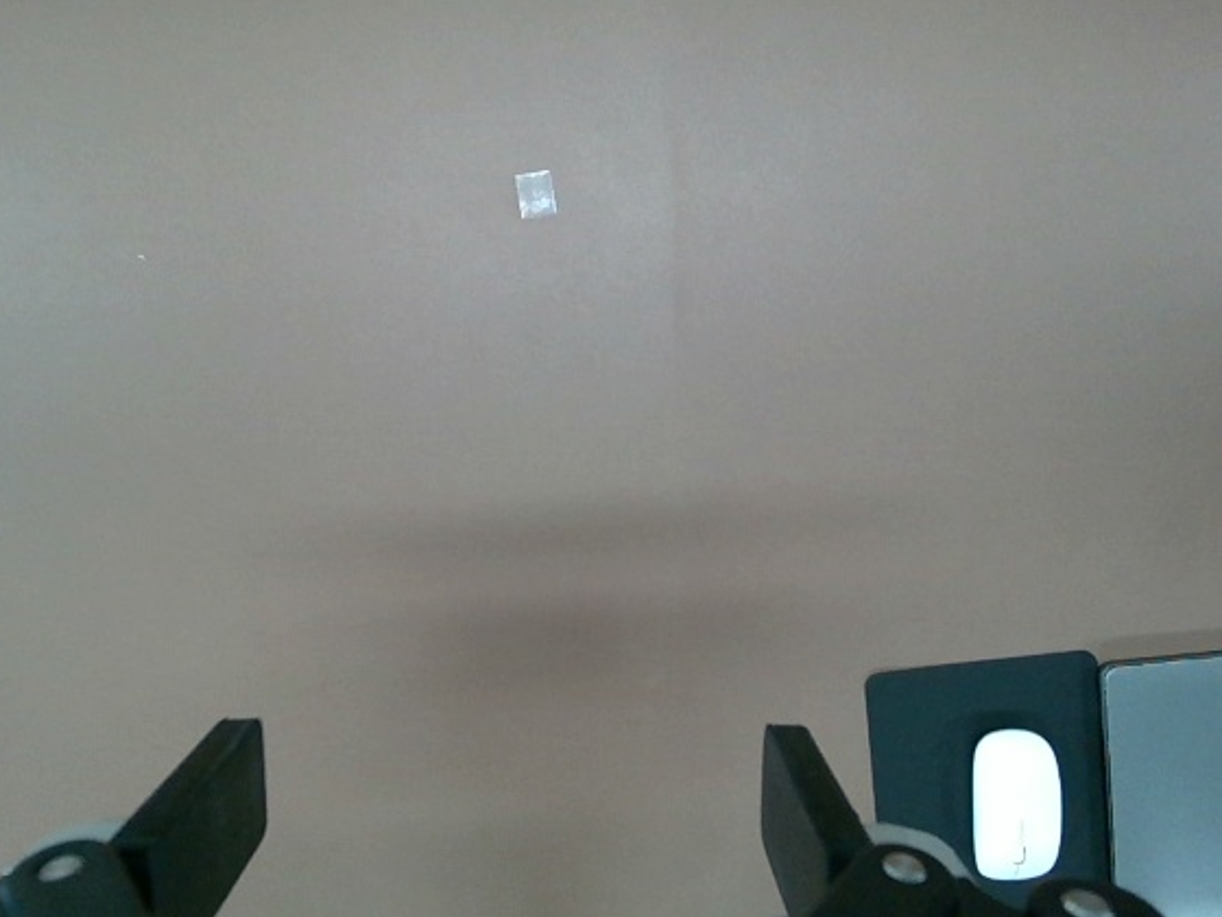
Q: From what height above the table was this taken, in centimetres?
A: 58.3
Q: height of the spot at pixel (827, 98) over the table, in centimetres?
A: 0.0
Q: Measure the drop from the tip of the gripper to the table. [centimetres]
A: 42.8
